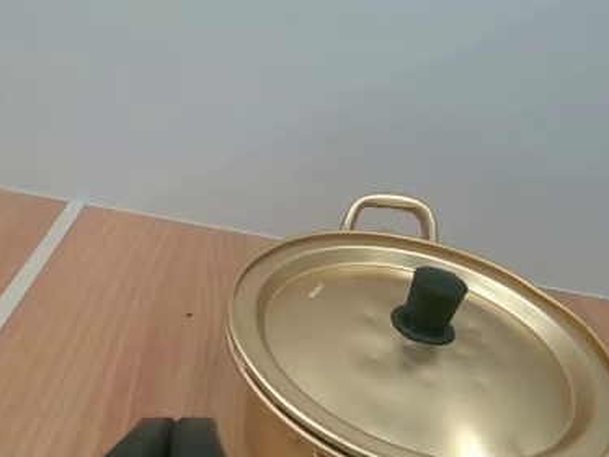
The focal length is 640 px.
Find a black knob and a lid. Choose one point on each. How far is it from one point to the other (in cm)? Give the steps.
Black knob: pixel (438, 291), depth ≈ 25.6 cm
Lid: pixel (467, 372), depth ≈ 25.1 cm
Difference in the image plane ≈ 3.4 cm
Depth difference = 25.6 - 25.1 = 0.5 cm
Straight-line distance = √(difference in the image plane² + depth difference²) = √(3.4² + 0.5²) = 3.4 cm
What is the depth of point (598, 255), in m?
0.468
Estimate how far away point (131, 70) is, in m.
0.426
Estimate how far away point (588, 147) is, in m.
0.422
